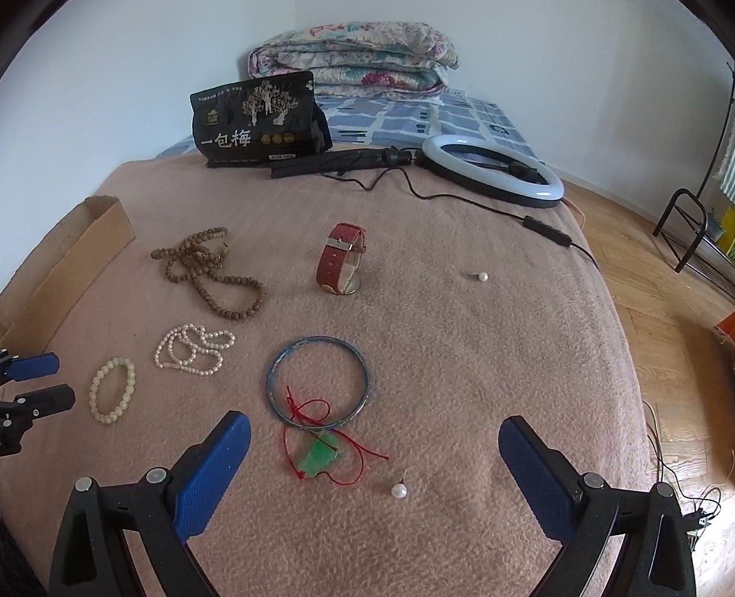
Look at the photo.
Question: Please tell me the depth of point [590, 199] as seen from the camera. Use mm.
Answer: 1215 millimeters

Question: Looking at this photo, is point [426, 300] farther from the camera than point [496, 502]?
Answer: yes

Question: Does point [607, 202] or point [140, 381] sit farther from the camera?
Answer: point [607, 202]

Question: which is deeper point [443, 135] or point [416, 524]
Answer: point [443, 135]

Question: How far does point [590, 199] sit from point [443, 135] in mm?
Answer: 1284 millimeters

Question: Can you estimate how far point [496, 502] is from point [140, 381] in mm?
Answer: 276 millimeters

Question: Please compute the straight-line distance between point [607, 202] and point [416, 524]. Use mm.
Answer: 1860 millimeters

